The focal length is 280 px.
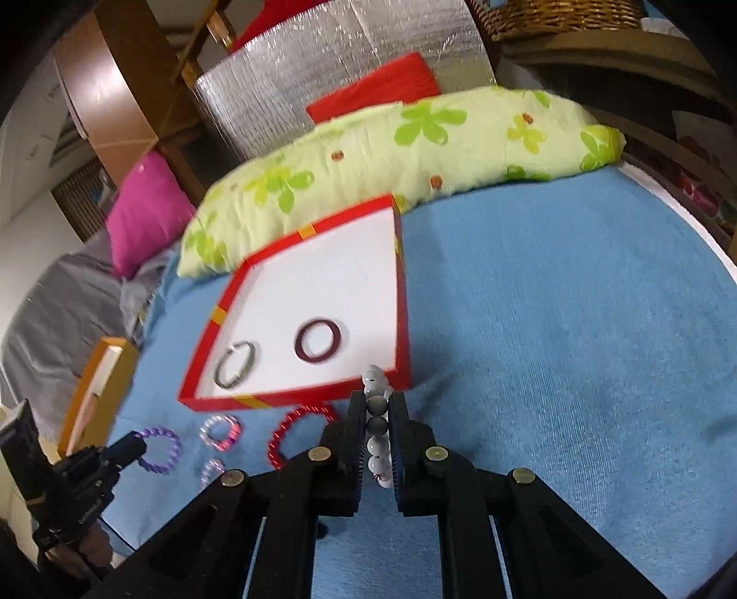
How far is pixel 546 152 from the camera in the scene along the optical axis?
0.888ft

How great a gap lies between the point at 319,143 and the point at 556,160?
35.6cm

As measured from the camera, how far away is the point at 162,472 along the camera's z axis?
238 mm

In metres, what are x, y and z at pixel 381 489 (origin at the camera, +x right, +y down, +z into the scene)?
(0.005, 0.104, 0.158)

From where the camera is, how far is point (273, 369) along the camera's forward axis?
264mm

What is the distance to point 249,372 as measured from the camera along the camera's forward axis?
27.6cm

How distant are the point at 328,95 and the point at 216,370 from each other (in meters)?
0.881

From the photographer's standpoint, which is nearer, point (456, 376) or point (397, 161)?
point (456, 376)

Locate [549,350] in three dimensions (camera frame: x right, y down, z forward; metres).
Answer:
(0.124, 0.018, 0.171)

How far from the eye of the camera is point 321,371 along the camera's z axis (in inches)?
9.38

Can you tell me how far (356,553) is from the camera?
134 millimetres

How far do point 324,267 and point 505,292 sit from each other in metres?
0.216

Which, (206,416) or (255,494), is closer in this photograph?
(255,494)

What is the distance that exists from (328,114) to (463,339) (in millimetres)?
876

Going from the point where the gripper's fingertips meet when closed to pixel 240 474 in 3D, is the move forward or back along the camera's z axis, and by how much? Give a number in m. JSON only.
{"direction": "back", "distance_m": 0.064}

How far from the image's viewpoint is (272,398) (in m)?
0.218

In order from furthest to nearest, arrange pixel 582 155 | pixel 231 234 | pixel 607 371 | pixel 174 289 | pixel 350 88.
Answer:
pixel 350 88 → pixel 174 289 → pixel 231 234 → pixel 582 155 → pixel 607 371

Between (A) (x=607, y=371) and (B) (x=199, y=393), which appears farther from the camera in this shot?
(B) (x=199, y=393)

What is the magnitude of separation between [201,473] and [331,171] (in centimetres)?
40.8

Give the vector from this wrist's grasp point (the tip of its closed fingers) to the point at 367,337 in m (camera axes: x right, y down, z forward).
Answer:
(-0.006, -0.025, 0.113)

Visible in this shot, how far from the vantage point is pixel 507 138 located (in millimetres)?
276

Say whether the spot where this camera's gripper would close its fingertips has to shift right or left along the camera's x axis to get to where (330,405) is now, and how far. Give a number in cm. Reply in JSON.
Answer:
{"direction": "left", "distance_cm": 3.4}

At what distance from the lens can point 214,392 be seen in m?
0.283

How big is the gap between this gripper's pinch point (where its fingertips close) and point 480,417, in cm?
7.8

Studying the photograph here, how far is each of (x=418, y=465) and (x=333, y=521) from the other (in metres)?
0.126

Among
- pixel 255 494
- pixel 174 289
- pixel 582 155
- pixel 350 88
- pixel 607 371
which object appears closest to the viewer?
pixel 255 494

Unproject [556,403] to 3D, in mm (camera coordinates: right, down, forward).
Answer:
(115, 50, 147)
